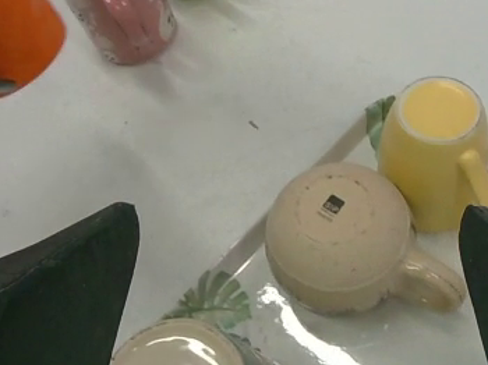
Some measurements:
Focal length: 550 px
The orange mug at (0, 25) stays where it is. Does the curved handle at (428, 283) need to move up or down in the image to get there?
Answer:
up
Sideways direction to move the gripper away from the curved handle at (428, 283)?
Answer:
left
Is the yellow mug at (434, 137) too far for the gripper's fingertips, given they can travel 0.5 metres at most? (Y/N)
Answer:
N
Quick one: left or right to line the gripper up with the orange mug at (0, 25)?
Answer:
left
